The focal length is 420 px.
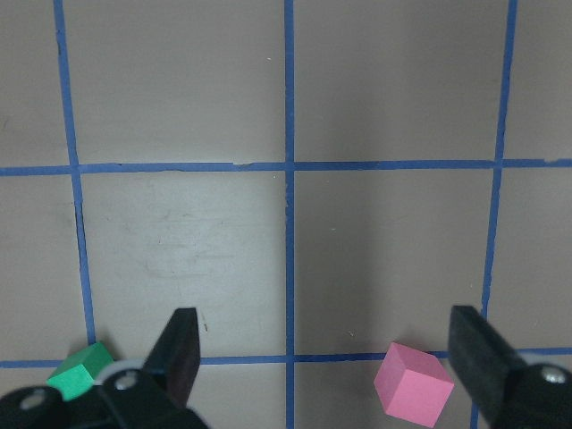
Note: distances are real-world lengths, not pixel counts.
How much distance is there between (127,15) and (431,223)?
1.328ft

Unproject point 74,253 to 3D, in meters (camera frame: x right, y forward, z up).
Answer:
(-0.252, 0.481, -0.046)

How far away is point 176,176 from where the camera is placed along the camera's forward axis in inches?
18.48

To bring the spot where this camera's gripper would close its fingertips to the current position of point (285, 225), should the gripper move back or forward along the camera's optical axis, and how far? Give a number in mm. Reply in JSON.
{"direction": "forward", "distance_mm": 326}

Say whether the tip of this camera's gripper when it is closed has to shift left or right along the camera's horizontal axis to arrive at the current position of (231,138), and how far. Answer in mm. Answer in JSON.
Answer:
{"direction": "left", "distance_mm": 80}

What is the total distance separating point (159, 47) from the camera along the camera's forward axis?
0.443 meters

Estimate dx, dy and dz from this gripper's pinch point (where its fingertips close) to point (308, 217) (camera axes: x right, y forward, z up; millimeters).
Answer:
(6, 325, 33)

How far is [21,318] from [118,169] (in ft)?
0.716

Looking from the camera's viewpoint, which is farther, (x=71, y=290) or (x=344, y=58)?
(x=71, y=290)

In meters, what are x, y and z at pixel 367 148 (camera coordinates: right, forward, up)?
(0.084, 0.472, 0.073)

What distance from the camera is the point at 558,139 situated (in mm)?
479

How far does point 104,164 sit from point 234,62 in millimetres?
183

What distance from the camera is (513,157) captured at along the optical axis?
0.481 metres

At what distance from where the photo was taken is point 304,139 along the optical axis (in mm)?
467

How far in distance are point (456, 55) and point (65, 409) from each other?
1.578 ft

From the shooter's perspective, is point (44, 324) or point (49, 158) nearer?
point (49, 158)

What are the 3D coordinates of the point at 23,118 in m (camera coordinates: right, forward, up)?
(-0.292, 0.451, 0.103)

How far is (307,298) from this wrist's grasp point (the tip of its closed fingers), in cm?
34.9

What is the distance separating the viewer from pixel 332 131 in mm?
467

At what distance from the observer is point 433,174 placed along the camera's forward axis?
48.1 centimetres

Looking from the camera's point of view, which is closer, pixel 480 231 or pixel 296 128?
pixel 296 128

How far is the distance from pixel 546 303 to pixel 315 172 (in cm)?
33.2

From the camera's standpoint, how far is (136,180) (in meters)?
0.468

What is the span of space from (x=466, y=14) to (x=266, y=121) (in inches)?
9.63

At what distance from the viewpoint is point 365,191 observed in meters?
0.481
